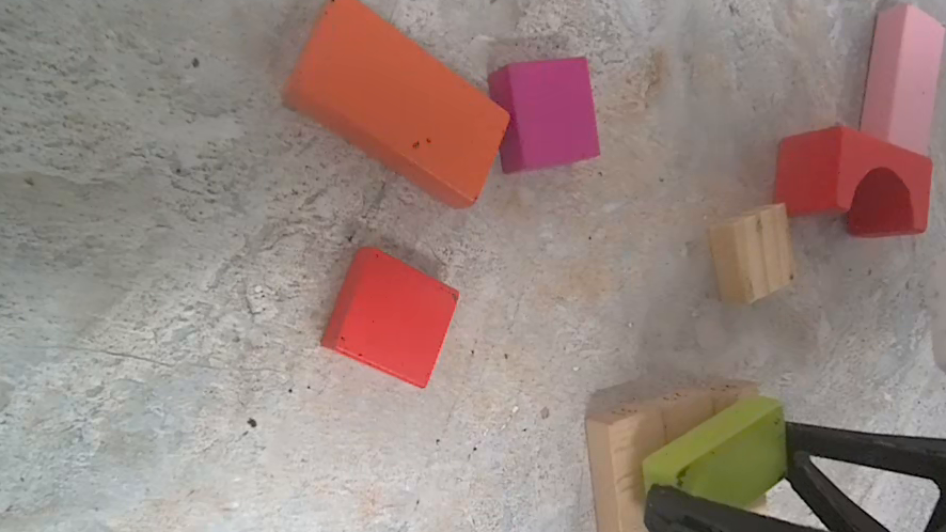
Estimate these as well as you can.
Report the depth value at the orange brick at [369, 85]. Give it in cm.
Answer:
About 19.7cm.
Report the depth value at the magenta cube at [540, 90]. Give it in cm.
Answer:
About 22.3cm.
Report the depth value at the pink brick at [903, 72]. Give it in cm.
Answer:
About 31.0cm.
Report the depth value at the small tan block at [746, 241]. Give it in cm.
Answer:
About 27.3cm.
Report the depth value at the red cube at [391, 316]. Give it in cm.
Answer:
About 20.5cm.
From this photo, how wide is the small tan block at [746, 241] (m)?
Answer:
About 0.032m.
